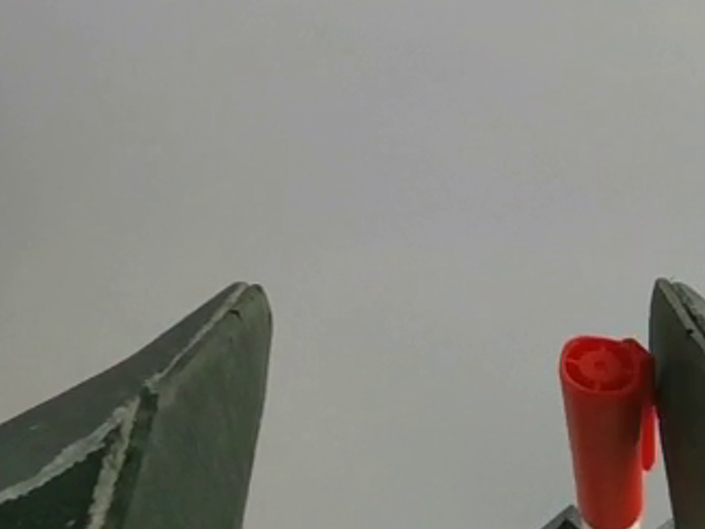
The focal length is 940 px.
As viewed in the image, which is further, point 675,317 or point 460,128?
point 460,128

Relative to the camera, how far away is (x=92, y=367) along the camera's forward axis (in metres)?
0.886

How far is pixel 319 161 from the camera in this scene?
0.848 metres

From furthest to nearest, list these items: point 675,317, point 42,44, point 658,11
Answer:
point 42,44
point 658,11
point 675,317

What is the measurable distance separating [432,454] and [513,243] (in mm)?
202

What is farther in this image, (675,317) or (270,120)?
(270,120)

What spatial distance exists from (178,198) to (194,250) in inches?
1.93

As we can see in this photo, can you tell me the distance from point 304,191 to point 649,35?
0.341m

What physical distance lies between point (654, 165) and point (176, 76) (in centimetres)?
43.8

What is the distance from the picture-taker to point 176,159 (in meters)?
0.863

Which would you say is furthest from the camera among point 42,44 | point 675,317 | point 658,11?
point 42,44

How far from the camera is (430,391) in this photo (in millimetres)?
852

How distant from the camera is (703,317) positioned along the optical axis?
0.119m

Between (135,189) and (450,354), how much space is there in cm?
32.0

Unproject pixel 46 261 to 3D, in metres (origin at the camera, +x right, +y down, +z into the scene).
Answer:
(-0.273, -0.005, 0.883)

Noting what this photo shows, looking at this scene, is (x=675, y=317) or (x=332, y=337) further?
(x=332, y=337)

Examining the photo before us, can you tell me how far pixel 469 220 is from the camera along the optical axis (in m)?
0.837

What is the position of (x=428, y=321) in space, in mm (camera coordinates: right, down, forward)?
(70, 50, 848)

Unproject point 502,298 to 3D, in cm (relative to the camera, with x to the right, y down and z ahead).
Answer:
(13.6, 2.9, 83.9)

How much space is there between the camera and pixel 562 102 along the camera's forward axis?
0.819m

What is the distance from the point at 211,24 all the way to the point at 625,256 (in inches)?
16.87

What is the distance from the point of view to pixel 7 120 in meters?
0.878

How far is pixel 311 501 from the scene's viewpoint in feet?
2.861
